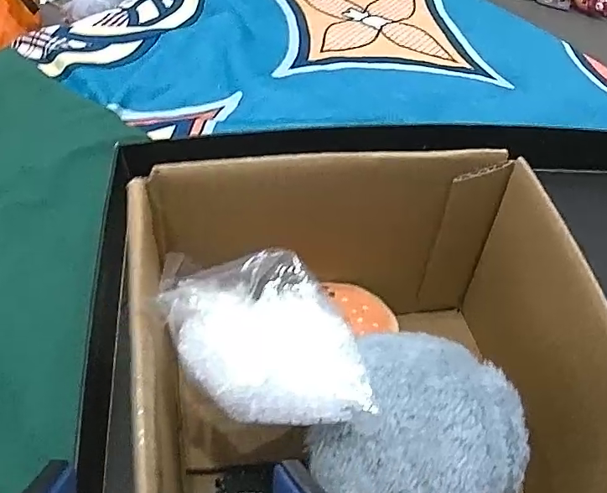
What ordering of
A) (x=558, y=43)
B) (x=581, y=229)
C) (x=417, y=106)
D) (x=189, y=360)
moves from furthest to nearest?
(x=558, y=43) → (x=417, y=106) → (x=581, y=229) → (x=189, y=360)

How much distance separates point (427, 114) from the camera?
438 millimetres

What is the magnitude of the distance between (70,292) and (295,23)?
321 mm

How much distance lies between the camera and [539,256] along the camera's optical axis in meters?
0.232

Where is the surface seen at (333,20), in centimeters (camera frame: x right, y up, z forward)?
(3.2, 19.7, 52.2)

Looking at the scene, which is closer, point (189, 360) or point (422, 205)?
point (189, 360)

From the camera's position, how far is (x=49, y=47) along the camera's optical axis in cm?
46.8

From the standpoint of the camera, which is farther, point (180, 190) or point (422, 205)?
point (422, 205)

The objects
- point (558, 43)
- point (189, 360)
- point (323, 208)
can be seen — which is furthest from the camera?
point (558, 43)

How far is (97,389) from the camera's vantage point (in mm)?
247

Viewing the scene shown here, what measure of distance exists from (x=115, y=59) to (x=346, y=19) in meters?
0.202

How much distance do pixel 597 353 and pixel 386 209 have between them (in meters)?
0.101

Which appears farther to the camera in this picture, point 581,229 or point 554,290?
point 581,229

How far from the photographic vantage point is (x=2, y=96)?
429 mm

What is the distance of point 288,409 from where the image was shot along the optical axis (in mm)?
179

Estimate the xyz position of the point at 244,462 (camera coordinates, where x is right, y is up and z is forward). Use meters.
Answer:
(-0.022, -0.085, 0.235)

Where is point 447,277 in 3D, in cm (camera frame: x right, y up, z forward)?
(6.7, -1.3, 28.3)

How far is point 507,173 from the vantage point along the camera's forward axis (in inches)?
9.70

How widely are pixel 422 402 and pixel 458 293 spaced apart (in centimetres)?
11.7

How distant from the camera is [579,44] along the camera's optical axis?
626 mm

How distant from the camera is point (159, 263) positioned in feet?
0.699

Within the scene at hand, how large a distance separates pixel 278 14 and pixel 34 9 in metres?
0.867

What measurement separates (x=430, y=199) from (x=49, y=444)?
19.4 centimetres
